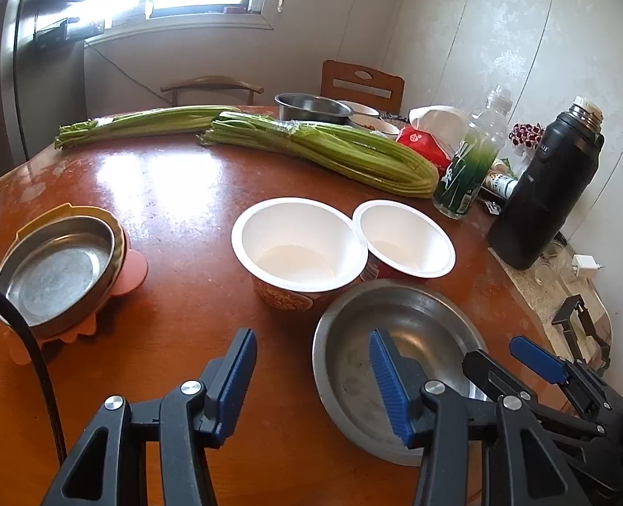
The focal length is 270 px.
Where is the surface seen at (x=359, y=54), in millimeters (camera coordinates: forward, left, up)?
(1156, -248, 1060)

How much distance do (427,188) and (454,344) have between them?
0.869 feet

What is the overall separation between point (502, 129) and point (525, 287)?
239 millimetres

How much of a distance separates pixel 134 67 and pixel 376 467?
1.512 metres

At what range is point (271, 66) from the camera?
109.8 cm

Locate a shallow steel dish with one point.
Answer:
[60,264]

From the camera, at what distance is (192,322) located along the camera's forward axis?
201 millimetres

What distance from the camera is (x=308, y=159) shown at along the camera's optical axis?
418 mm

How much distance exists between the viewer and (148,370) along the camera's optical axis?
0.535 feet

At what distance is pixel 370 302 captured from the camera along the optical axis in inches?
8.21

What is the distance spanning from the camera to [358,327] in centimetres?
20.8

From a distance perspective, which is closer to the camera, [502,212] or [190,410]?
[190,410]

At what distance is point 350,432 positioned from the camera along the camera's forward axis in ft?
0.415

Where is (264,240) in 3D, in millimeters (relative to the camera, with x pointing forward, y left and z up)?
(254, 44, 12)

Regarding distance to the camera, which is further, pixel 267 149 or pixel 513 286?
pixel 267 149

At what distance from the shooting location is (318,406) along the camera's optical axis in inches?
6.86

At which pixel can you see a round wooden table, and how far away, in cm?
(176, 184), 33.0 cm

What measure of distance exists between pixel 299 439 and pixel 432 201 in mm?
413

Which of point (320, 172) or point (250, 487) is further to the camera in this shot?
point (320, 172)
